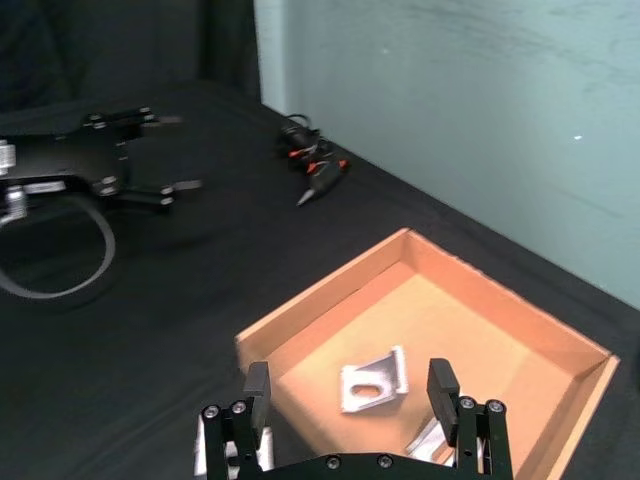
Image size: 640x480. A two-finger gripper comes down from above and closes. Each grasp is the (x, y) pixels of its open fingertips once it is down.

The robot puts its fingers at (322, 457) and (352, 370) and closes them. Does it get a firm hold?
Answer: No

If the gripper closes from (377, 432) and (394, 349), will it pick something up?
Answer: Yes

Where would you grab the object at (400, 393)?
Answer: [[371, 353], [373, 420]]

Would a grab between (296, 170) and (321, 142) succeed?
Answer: Yes

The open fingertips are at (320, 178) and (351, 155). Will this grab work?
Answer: No

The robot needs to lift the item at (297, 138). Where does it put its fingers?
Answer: [[289, 165], [343, 155]]

